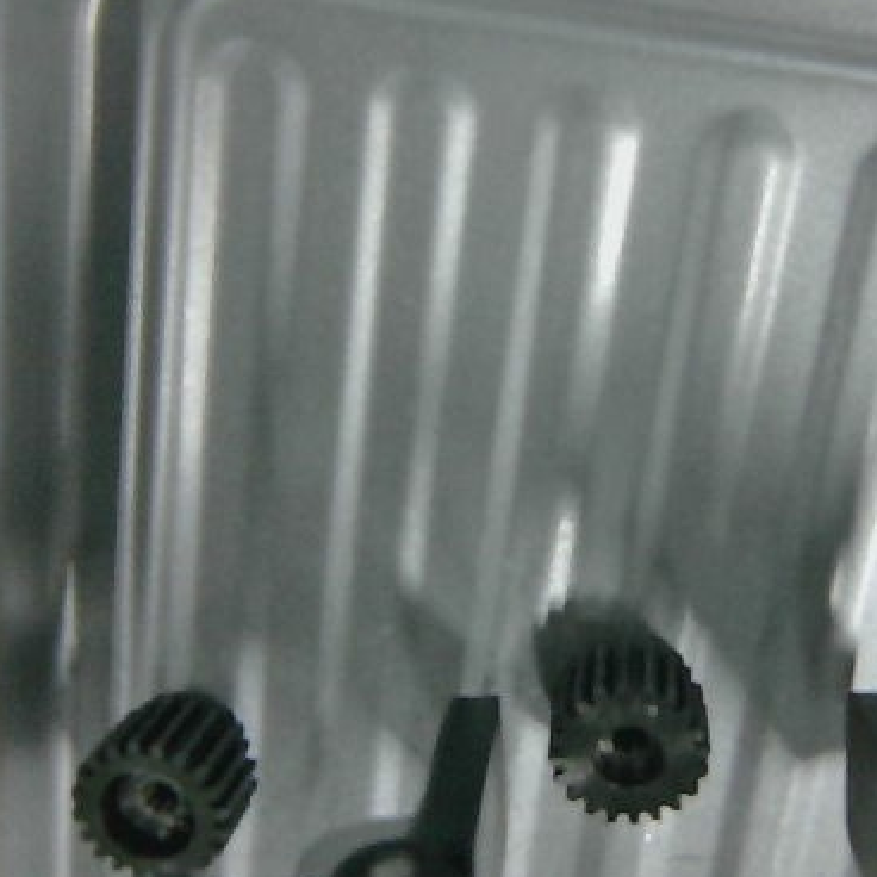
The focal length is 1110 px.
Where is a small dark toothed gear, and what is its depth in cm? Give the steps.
Position in the image: (165, 787)
Edges: (112, 731), (225, 843)
Size in the image = √((225 − 112)² + (843 − 731)²) = 159 px
Real size ≈ 2.1 cm
Distance = focal length × real size ÷ size in the image = 1110 × 2.1 ÷ 159 = 14.7 cm
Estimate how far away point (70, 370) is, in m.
0.14
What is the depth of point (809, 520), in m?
0.15
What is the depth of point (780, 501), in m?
0.15
